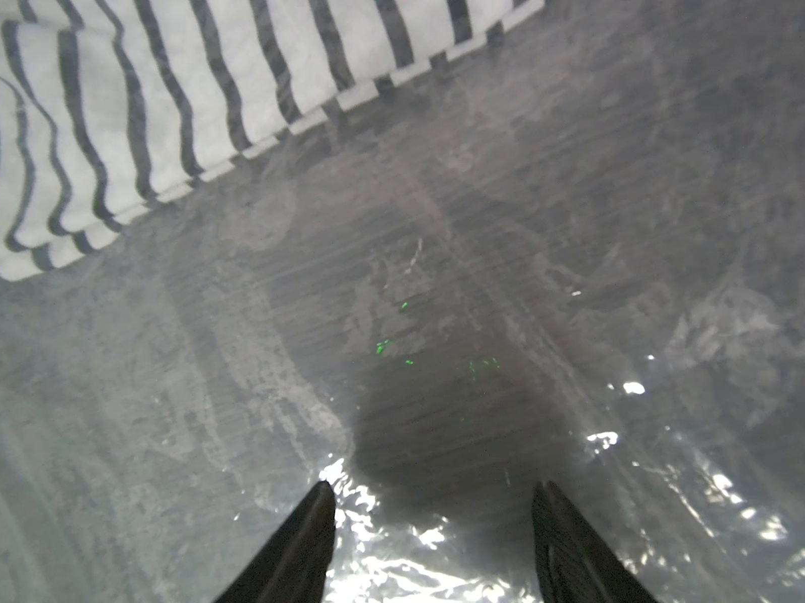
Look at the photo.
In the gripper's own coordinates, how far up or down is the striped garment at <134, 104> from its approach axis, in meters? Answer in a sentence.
It's 0.094 metres up.
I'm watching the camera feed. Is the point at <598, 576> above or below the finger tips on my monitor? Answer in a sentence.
In the 2D image, the point at <598, 576> is below the finger tips.
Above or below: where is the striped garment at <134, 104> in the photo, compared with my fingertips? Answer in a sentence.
In the photo, the striped garment at <134, 104> is above the fingertips.
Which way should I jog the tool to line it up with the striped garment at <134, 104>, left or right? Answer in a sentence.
The answer is left.
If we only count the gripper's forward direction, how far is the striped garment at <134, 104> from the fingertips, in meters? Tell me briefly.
Something like 0.073 metres.
